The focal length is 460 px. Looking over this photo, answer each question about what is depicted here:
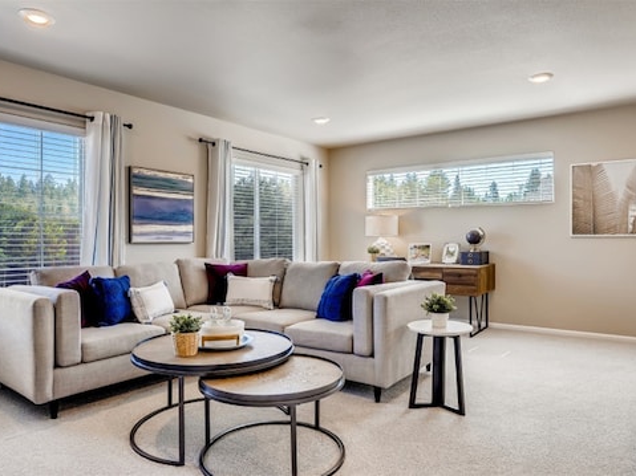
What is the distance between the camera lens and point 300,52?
332 cm

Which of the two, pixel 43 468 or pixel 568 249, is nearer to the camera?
pixel 43 468

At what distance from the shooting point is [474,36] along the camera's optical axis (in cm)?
305

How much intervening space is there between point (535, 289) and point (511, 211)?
36.8 inches

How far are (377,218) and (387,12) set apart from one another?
357cm

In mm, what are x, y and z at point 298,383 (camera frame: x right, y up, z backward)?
(-90, -658, -2092)

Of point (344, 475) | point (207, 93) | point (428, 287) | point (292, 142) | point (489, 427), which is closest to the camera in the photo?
point (344, 475)

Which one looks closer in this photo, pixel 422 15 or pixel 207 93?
pixel 422 15

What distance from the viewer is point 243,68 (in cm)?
365

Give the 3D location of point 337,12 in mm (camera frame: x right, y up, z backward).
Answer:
(117, 1325, -2724)

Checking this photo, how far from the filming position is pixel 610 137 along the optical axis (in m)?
4.80

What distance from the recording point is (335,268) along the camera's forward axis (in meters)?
4.13

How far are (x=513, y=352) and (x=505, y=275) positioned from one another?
1.32 m

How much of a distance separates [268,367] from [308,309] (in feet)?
5.79

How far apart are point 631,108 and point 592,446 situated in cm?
376

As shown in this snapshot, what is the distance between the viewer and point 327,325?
3.40 metres

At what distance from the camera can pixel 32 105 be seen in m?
3.65

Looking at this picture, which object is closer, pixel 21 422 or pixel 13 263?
pixel 21 422

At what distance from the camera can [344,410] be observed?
2.89m

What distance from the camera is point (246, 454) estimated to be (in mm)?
2313

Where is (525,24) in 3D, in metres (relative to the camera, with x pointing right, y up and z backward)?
(1.29, 1.33, -2.88)

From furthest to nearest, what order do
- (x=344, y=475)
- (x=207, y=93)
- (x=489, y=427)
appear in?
(x=207, y=93) → (x=489, y=427) → (x=344, y=475)

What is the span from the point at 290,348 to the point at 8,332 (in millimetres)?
1853
